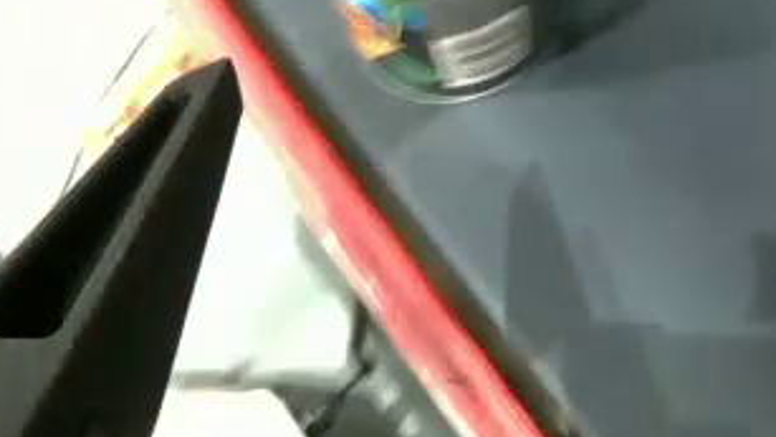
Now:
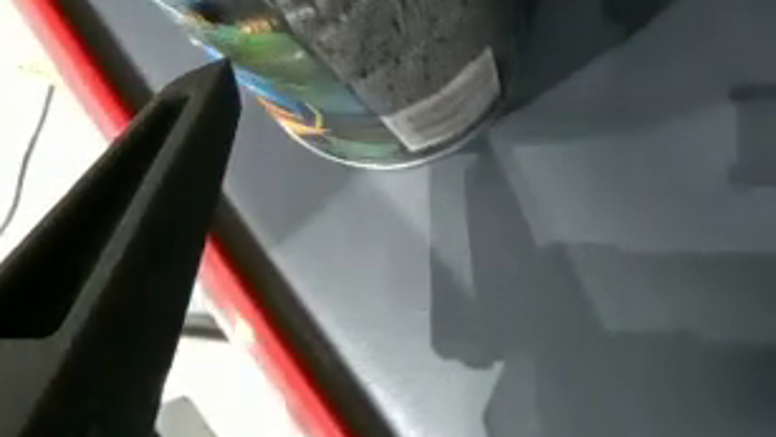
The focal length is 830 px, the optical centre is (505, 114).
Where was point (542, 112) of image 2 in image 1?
[559, 70]
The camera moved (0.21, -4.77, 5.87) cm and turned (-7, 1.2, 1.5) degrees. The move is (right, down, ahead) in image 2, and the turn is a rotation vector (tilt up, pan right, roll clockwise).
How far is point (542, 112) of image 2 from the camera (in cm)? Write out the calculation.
Match in image 1: (559, 70)
Lens distortion: small
With the camera's turn undone = (559, 70) rotated by (7, -1.2, -1.5) degrees = (540, -34)
Parallax in y = -34 − 112 = -146 px
Pixels from centre = -34 − 114 = -148 px
Depth = (focal length × move down − pixels from centre × move ahead) ÷ parallax = (830 × (-4.77) − (-148) × 5.87) ÷ (-146) = (-3959.1 − (-868.76)) ÷ (-146) = -3090.34 ÷ (-146) = 21.2 cm
